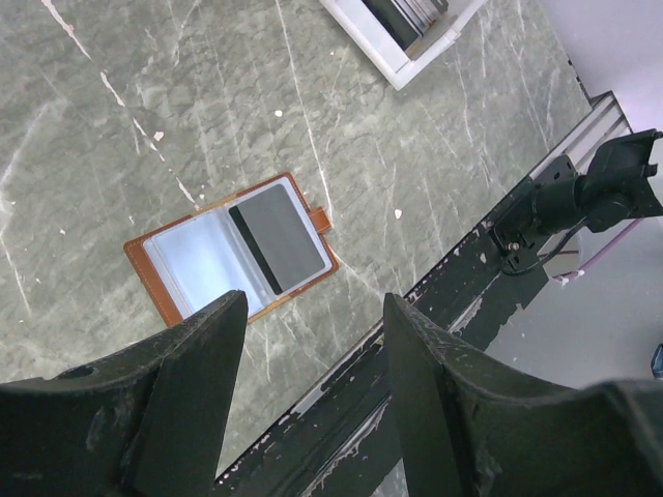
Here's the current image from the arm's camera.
- true distance the spot at x=488, y=159 to the spot at x=83, y=261: 453 mm.
- the spot at x=388, y=246 distance to camera: 425 mm.
- the spot at x=73, y=44 camera distance: 314 mm.
- measured depth of the spot at x=430, y=44: 406 mm.
- camera range to the spot at x=139, y=233: 320 mm.
- sensor-to-spot at x=29, y=264 distance: 285 mm.
